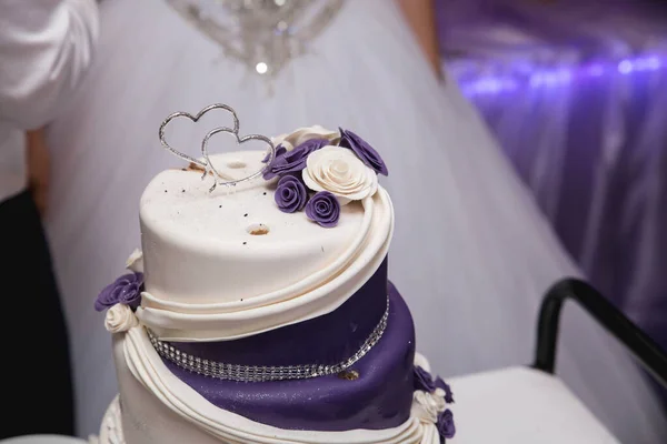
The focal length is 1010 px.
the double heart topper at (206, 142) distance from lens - 0.750m
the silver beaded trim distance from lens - 0.719m
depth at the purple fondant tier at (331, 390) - 0.719m
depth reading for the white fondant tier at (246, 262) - 0.690m
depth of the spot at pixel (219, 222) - 0.716m
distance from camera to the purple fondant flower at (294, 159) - 0.763m
